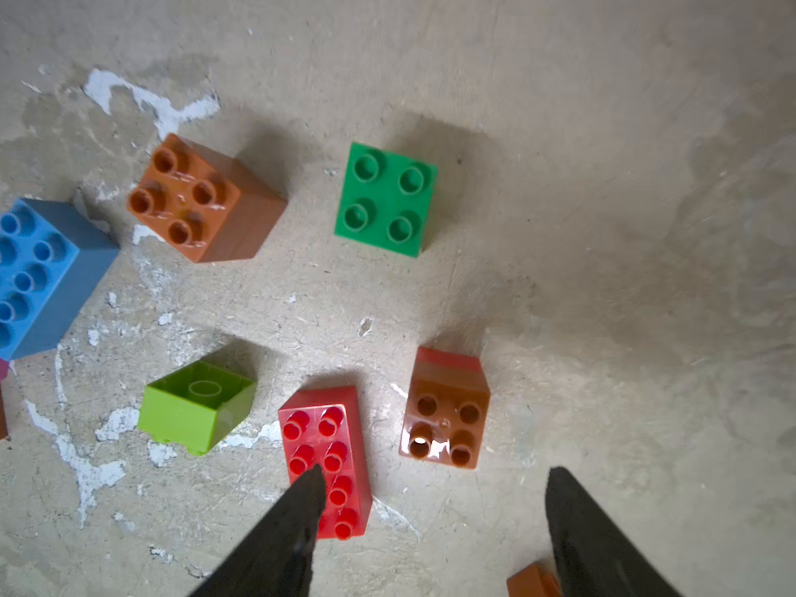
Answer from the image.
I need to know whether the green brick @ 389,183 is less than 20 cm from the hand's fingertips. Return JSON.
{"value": true}
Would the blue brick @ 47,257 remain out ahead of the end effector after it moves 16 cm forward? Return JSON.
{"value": false}
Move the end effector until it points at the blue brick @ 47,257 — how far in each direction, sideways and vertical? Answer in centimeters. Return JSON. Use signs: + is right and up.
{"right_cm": -16.6, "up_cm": 3.8}
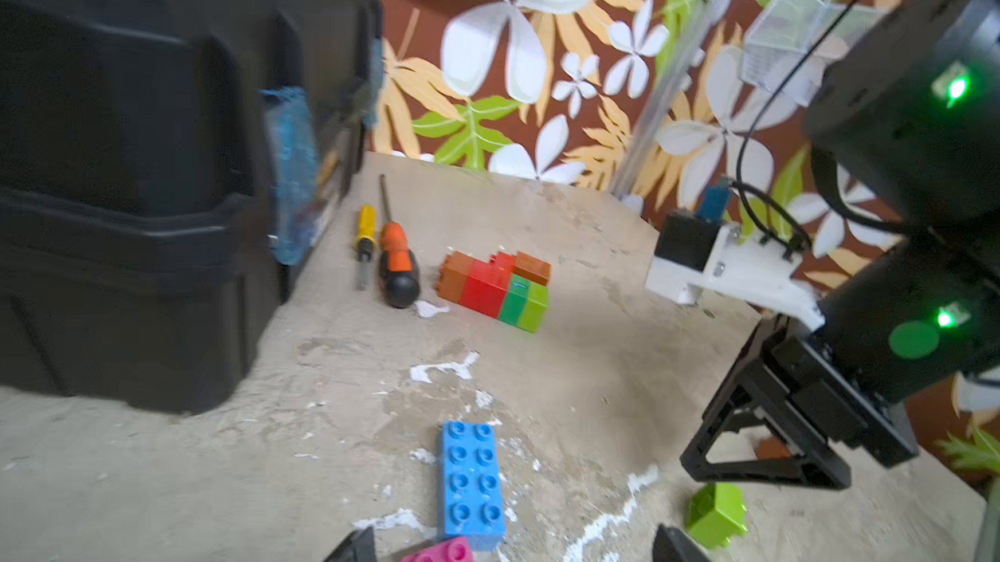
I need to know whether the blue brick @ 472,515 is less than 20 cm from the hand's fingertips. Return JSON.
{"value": true}
